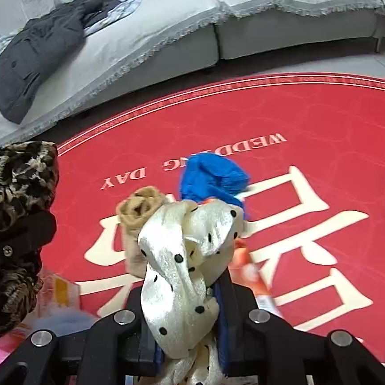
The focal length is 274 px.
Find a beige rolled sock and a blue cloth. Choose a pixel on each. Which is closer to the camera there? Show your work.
Beige rolled sock: pixel (141, 209), depth ≈ 24.4 cm
Blue cloth: pixel (212, 177), depth ≈ 27.8 cm
Comparison: 24.4 < 27.8
Closer to the camera: beige rolled sock
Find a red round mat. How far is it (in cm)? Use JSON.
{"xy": [330, 141], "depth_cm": 30.4}
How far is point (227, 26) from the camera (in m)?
0.856
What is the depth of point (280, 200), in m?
0.278
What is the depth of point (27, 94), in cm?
87.8
